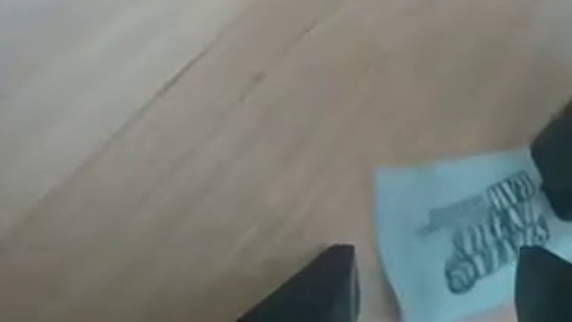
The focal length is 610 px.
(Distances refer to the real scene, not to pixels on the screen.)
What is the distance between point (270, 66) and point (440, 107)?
0.039 meters

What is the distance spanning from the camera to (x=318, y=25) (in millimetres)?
105

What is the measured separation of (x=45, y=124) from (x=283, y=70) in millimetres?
37

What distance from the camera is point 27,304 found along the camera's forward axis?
0.081 metres

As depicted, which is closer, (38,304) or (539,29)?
(38,304)

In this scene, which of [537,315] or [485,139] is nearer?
[537,315]

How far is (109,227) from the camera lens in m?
0.086

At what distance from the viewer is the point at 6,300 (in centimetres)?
8.0

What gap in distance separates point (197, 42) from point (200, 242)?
30 millimetres

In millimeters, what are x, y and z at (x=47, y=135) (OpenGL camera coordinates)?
(-30, 3, -83)

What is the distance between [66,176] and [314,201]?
39mm

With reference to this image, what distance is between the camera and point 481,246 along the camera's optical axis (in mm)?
123

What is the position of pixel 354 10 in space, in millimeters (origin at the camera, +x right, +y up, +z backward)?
(13, 27, -109)

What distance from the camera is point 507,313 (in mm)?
127

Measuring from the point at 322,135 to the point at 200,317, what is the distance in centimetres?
3.6

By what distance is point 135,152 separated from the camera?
0.290ft

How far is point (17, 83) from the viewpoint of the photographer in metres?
0.081

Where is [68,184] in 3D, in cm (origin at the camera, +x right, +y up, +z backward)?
(-2.8, -0.3, -8.4)

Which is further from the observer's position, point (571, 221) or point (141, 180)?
point (571, 221)

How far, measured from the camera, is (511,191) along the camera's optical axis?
129 millimetres

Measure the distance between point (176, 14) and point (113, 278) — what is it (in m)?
0.039
